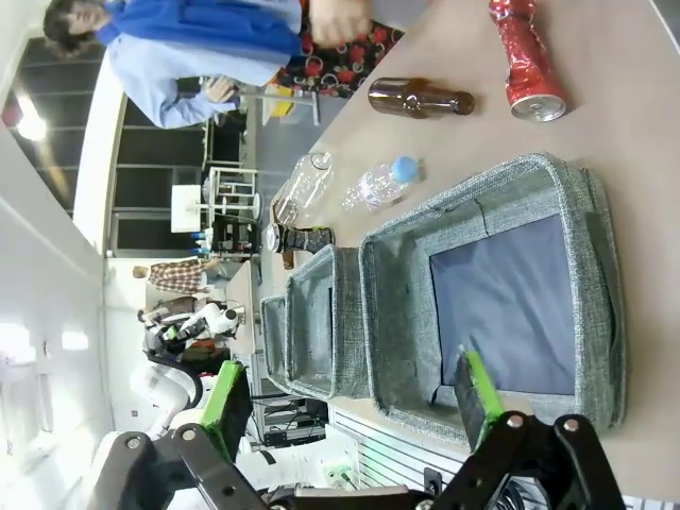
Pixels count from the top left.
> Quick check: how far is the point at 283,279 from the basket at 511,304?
Estimated: 85.3 centimeters.
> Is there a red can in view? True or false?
True
